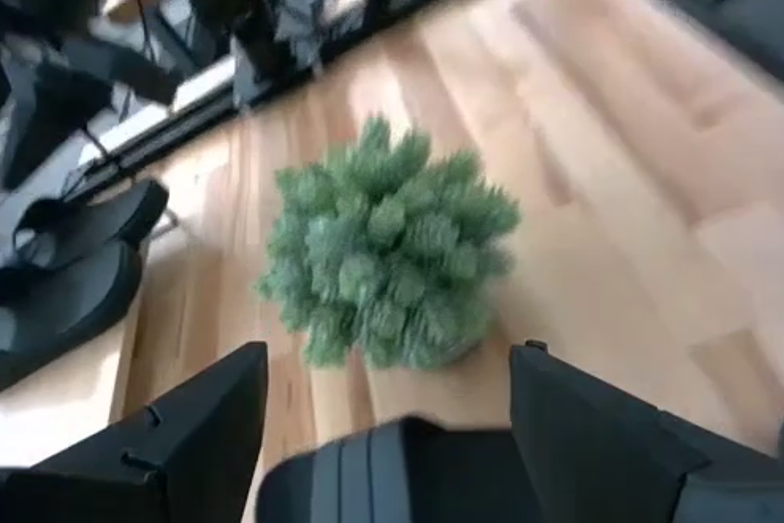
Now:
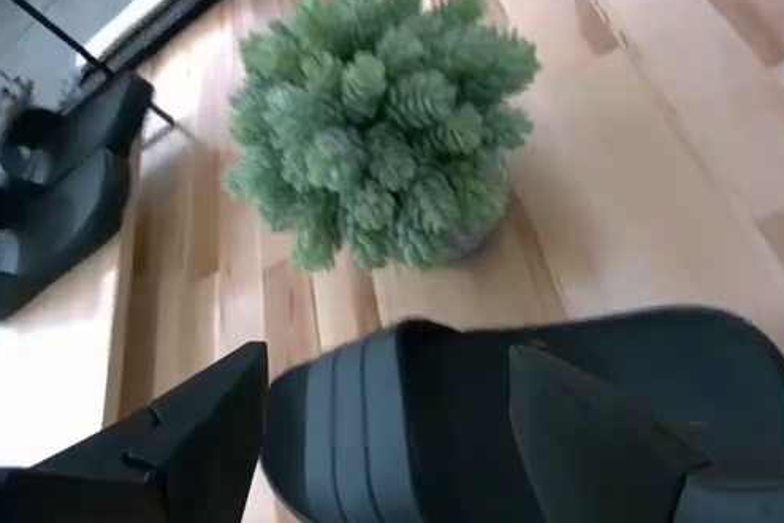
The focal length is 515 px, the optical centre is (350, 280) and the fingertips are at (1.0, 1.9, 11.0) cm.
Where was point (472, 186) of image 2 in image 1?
[467, 305]
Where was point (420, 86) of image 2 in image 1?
[433, 226]
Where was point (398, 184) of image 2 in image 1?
[410, 301]
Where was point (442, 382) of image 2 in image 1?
[438, 473]
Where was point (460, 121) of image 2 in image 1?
[461, 254]
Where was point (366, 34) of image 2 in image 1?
[387, 181]
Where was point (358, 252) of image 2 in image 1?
[369, 354]
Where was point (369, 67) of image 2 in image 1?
[394, 208]
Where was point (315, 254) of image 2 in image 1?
[330, 352]
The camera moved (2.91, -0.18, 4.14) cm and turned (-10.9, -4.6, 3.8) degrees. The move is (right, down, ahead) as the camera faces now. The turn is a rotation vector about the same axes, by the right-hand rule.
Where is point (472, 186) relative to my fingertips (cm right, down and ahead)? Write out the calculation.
Same point in image 1: (467, 305)
Lens distortion: small
Corrected for the turn = (467, 305) rotated by (10.9, 4.6, -3.8) degrees = (511, 196)
Disparity in x = 511 − 472 = 39 px
Pixels from centre = 511 − 350 = 161 px
Depth = (focal length × move right − pixels from centre × move ahead) ÷ disparity = (515 × 2.91 − 161 × 4.14) ÷ 39 = (1498.65 − 666.54) ÷ 39 = 832.11 ÷ 39 = 21.3 cm
Right of the camera = (x − centre x) × depth ÷ focal length = (472 − 350) × 21.3 ÷ 515 = 5.0 cm
Down from the camera = (y − centre y) × depth ÷ focal length = (186 − 280) × 21.3 ÷ 515 = -3.9 cm
Offset = (right, down, depth) − fingertips = (5.0, -3.9, 21.3) − (1.0, 1.9, 11.0) = (4.0, -5.8, 10.3) cm
Between the fingers? no
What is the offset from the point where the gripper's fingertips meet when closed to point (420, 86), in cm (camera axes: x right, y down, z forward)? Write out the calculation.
Same point in image 1: (433, 226)
Lens distortion: small
Corrected for the turn = (433, 226) rotated by (10.9, 4.6, -3.8) degrees = (473, 115)
Disparity in x = 473 − 420 = 53 px
Pixels from centre = 473 − 350 = 123 px
Depth = (focal length × move right − pixels from centre × move ahead) ÷ disparity = (515 × 2.91 − 123 × 4.14) ÷ 53 = (1498.65 − 509.22) ÷ 53 = 989.43 ÷ 53 = 18.7 cm
Right of the camera = (x − centre x) × depth ÷ focal length = (420 − 350) × 18.7 ÷ 515 = 2.5 cm
Down from the camera = (y − centre y) × depth ÷ focal length = (86 − 280) × 18.7 ÷ 515 = -7.0 cm
Offset = (right, down, depth) − fingertips = (2.5, -7.0, 18.7) − (1.0, 1.9, 11.0) = (1.5, -8.9, 7.7) cm
Between the fingers? no
